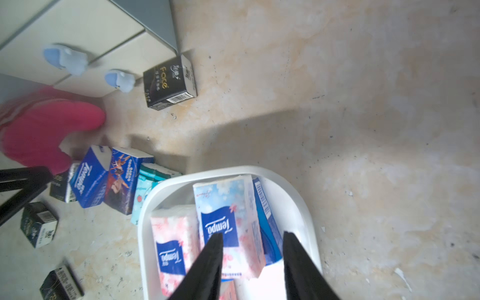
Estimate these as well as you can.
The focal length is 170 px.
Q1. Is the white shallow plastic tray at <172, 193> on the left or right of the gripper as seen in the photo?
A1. Left.

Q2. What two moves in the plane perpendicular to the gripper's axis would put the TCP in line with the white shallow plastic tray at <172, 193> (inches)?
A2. Left 2.9 in, down 0.9 in.

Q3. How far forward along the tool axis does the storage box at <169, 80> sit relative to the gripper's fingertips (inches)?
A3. 6.1 in.

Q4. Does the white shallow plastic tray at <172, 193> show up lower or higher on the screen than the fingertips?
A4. Higher.

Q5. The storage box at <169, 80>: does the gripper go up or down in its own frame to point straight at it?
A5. Up.

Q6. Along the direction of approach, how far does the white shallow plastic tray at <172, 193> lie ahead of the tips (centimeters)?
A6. 6.6 cm.

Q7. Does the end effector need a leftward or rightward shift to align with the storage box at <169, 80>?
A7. Left.

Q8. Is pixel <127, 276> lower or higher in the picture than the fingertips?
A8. Lower.

